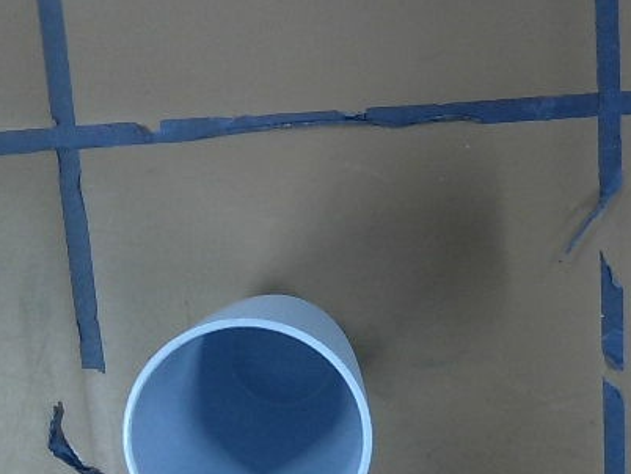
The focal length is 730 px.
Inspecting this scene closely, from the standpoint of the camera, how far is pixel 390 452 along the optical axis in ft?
1.085

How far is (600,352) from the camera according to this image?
1.042 ft

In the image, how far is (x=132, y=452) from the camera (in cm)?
23.3

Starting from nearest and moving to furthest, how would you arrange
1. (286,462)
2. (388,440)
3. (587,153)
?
(286,462)
(587,153)
(388,440)

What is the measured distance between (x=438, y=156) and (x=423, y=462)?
0.141 m

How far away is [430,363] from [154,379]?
13.5 cm

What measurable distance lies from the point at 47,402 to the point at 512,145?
23.9 cm

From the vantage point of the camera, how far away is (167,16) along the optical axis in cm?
31.7

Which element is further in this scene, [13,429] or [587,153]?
[13,429]

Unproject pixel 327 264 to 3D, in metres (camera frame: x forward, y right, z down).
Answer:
(0.323, 0.005, 0.012)

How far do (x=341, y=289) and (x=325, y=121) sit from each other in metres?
0.074

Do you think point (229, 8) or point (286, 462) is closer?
point (286, 462)

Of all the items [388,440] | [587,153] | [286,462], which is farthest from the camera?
[388,440]

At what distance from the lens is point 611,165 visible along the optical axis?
12.16 inches

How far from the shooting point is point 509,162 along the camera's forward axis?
1.024 feet

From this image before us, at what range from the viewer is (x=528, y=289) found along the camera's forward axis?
317mm

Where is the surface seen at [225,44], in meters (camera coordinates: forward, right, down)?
(0.316, -0.038, -0.081)

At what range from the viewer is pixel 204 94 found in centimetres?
31.9

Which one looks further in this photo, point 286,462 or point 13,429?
point 13,429

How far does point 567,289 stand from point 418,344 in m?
0.071

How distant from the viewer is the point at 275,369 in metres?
0.328

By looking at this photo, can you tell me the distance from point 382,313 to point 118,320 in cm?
11.8

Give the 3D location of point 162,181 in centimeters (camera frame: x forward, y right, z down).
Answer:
(32.4, -6.6, -2.4)
